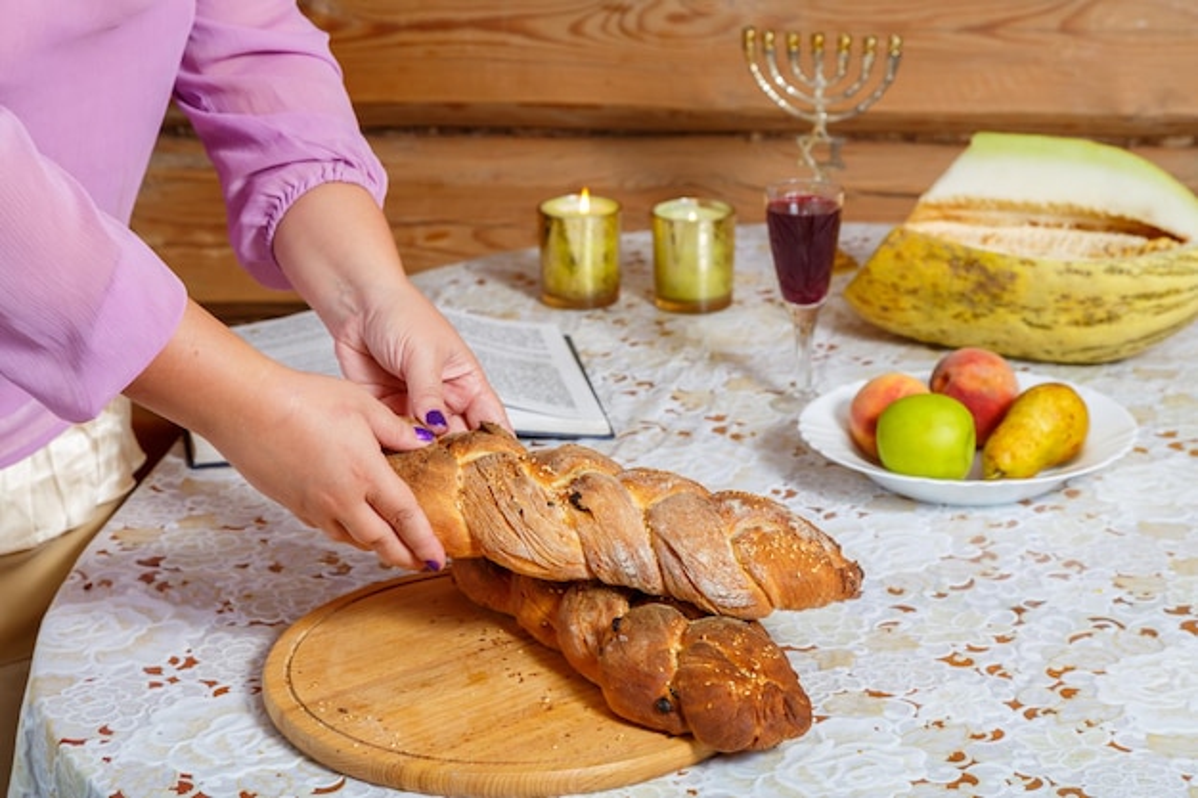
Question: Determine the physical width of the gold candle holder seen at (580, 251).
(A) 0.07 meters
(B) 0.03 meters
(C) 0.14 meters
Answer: (A) 0.07 meters

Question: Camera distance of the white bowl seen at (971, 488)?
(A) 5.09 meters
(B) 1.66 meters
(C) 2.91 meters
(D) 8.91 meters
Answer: (B) 1.66 meters

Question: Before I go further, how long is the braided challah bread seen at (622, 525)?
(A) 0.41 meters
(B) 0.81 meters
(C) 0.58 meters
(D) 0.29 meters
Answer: (D) 0.29 meters

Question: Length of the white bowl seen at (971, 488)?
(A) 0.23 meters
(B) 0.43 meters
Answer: (A) 0.23 meters

